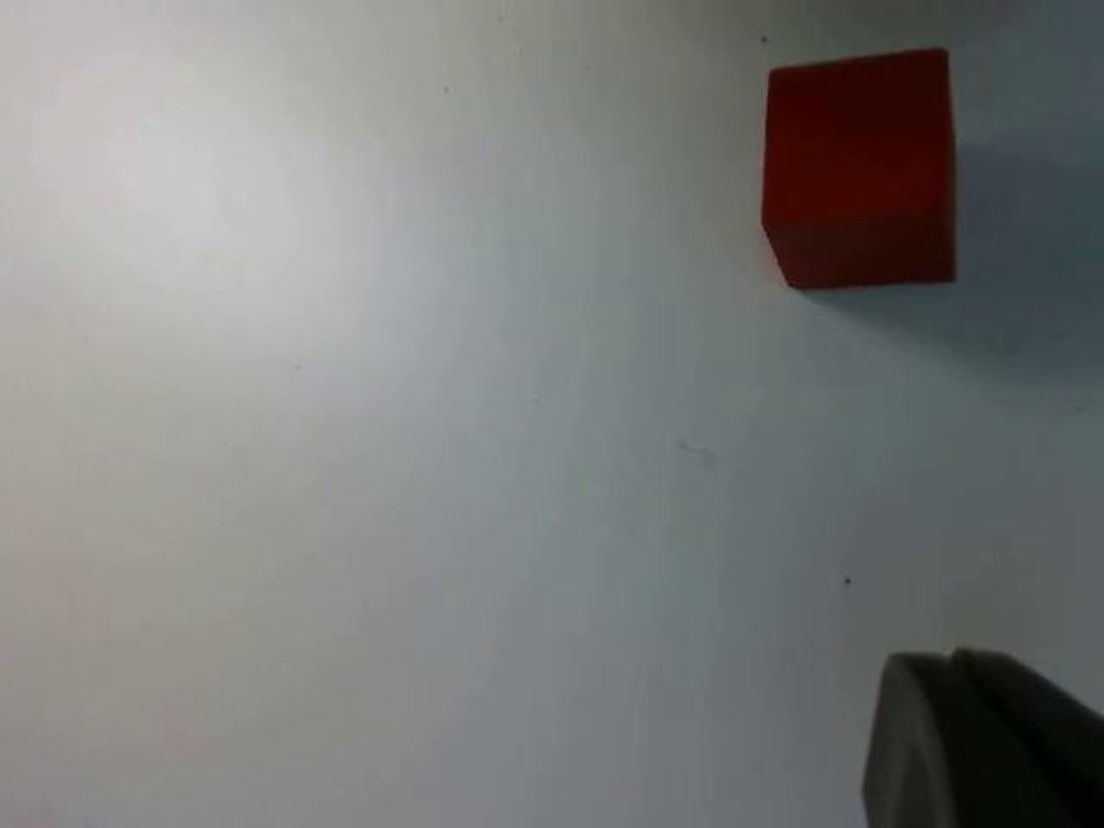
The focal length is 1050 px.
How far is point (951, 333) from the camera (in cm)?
31.5
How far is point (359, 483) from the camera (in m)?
0.38
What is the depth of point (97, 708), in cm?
39.3
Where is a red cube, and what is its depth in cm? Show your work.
Pixel: (859, 128)
Opposite edges: (852, 59), (864, 284)
Apparent size = √((864 - 852)² + (284 - 59)²) = 225 px
Actual size ≈ 6.6 cm
Depth = focal length × actual size / apparent size = 1050 × 6.6 / 225 = 30.8 cm
